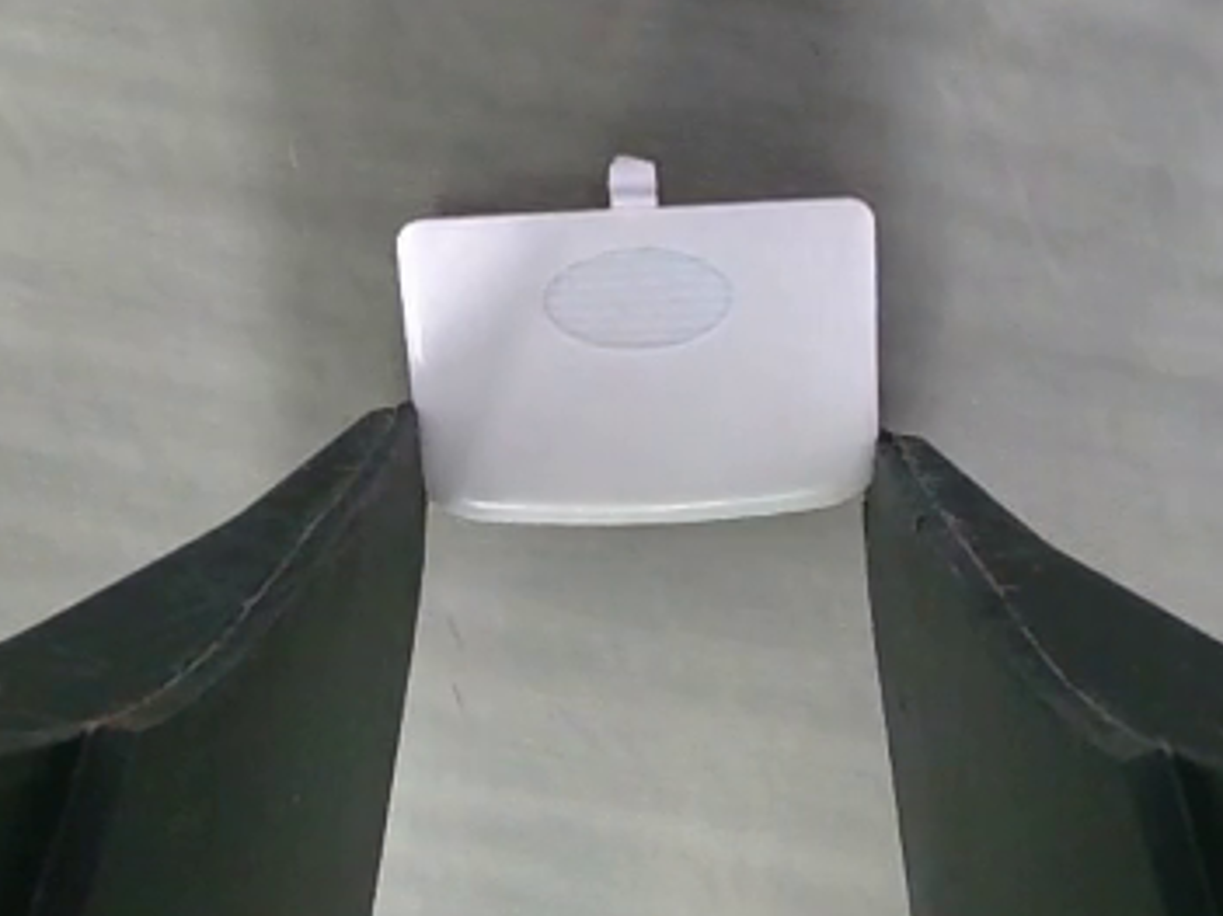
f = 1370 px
I'm curious how wide the small white cover @ 639,329 is. In centimetres, please.
4.8 cm
what is distance of the small white cover @ 639,329 to the camera
In centimetres, please.
13.9 cm
